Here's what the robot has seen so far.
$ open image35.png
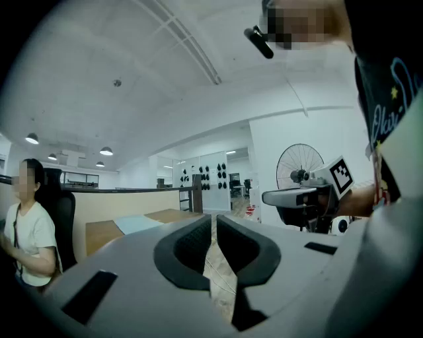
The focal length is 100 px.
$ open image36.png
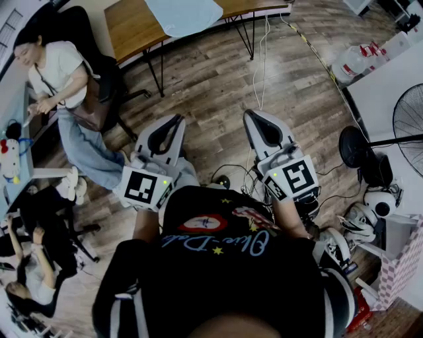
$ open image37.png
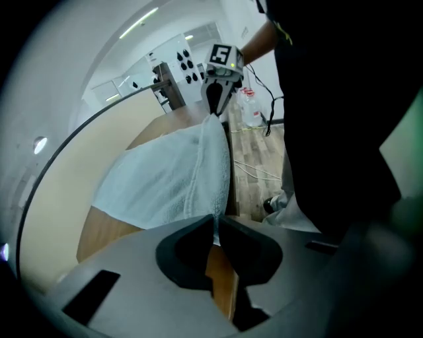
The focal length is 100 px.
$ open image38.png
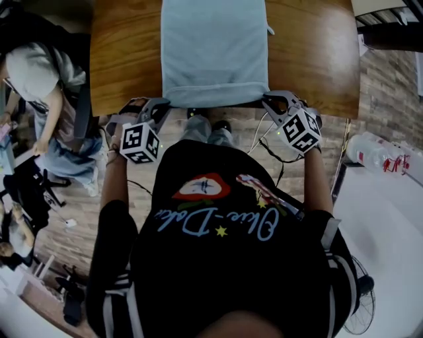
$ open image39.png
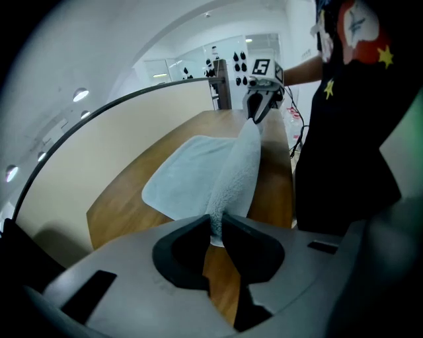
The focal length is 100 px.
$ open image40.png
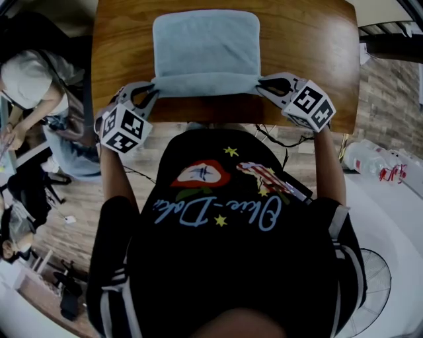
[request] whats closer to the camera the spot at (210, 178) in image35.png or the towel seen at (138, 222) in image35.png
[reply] the towel seen at (138, 222) in image35.png
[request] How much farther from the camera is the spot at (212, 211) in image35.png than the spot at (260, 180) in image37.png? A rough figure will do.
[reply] 2.7m
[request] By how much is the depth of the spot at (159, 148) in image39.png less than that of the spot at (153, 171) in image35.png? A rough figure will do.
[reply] 2.9m
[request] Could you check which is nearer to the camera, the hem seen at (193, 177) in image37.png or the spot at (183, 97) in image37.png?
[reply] the hem seen at (193, 177) in image37.png
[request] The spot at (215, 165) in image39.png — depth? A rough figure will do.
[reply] about 0.3m
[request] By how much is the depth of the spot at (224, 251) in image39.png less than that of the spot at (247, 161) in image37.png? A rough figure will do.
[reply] 0.9m
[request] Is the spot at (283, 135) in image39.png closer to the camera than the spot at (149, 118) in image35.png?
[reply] yes
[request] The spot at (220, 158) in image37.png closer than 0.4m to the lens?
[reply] yes
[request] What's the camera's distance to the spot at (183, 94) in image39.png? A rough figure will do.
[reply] about 0.6m
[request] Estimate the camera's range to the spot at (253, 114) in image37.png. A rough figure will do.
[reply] about 1.3m
